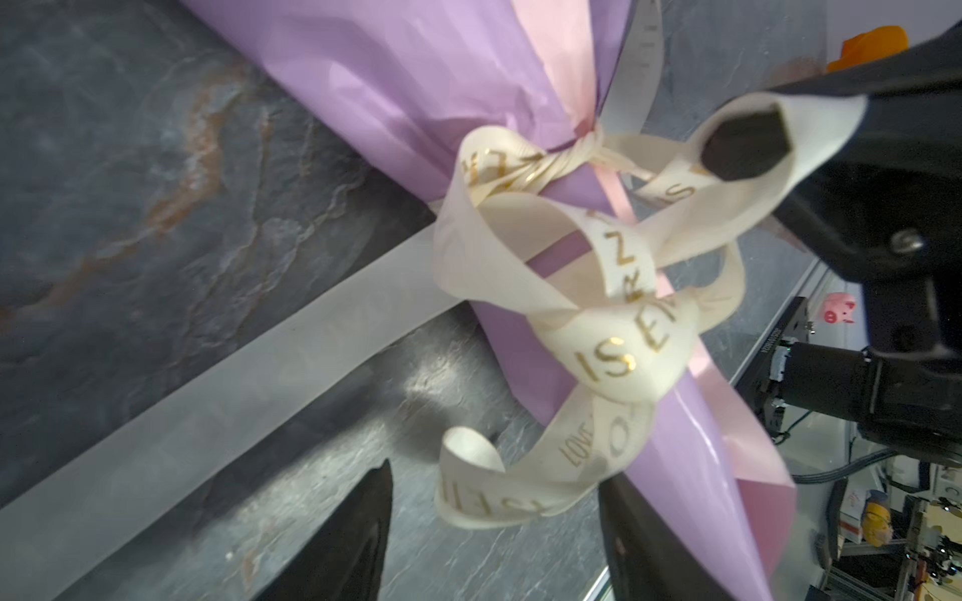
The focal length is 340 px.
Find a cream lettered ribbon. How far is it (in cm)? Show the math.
Position in the image: (619, 334)
Edges: (455, 176), (696, 336)
Apparent size = sqrt((696 - 455)^2 + (336 - 176)^2) = 289 px
Physical size: about 6.7 cm
Distance = focal length * physical size / apparent size = 340 * 6.7 / 289 = 7.9 cm
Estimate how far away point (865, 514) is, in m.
0.600
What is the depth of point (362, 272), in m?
0.119
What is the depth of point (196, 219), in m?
0.093
